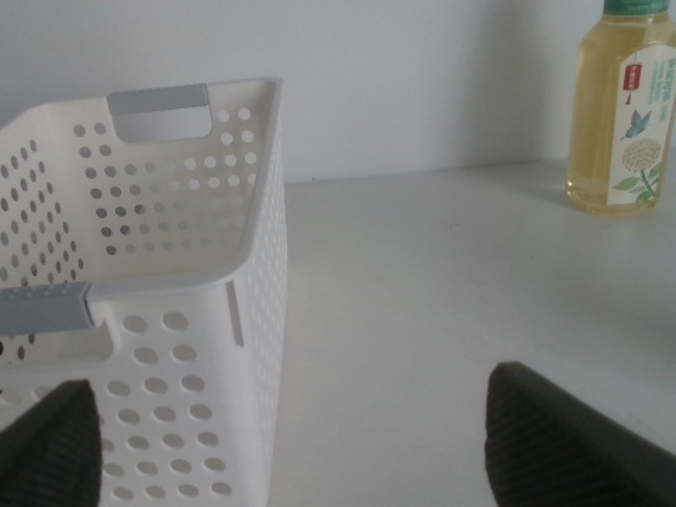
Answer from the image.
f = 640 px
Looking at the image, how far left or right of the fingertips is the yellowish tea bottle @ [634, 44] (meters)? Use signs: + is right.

0.240

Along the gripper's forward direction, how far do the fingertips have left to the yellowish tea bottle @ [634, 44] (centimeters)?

35.7

